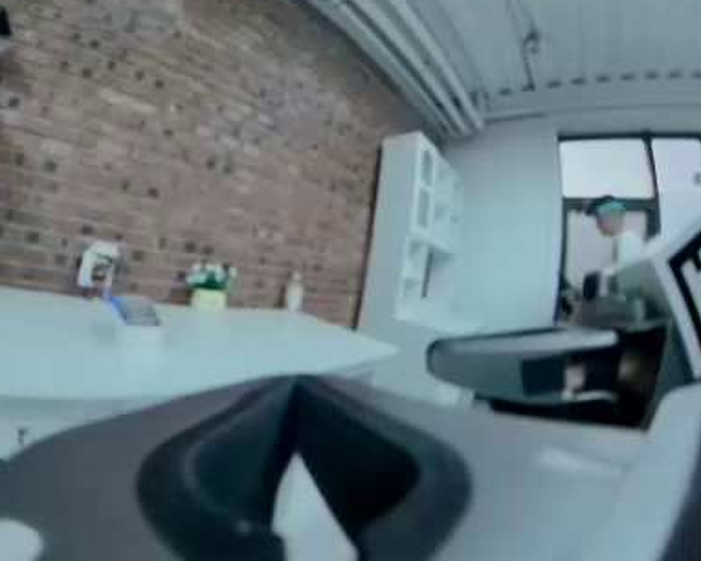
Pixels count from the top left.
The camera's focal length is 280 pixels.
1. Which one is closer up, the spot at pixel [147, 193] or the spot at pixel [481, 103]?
spot at pixel [147, 193]
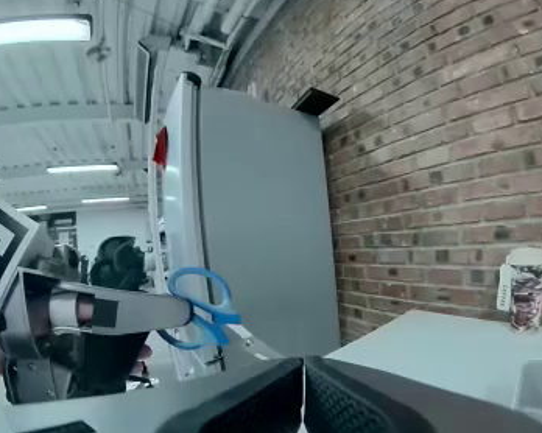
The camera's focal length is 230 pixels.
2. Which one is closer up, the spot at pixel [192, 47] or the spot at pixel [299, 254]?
spot at pixel [299, 254]
